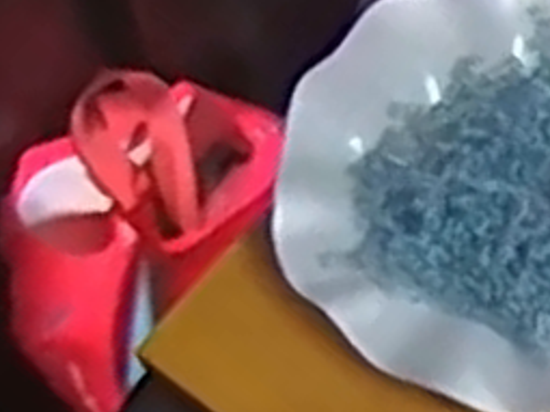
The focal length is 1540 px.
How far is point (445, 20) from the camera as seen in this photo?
58.9cm

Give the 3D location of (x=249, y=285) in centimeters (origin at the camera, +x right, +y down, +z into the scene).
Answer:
(-0.9, 2.8, 54.4)

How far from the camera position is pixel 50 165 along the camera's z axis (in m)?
0.925

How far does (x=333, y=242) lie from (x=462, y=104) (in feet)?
0.257

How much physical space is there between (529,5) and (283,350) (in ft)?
0.553

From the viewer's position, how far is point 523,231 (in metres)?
0.536

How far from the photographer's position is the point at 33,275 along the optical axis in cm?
91.3

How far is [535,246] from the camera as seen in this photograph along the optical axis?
533 millimetres

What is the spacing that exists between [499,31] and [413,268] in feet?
0.366

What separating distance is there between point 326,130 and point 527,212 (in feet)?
0.275

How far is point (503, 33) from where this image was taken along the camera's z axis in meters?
0.592

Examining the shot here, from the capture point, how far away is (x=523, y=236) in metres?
0.536

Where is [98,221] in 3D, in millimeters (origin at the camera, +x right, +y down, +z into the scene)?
(-112, 9, 1006)

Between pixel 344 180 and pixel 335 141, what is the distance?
0.015m

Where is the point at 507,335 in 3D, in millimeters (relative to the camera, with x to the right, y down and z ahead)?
(81, 45, 533)

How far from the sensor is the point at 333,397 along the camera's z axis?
53.7 centimetres

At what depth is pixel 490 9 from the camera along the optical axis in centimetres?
59.1
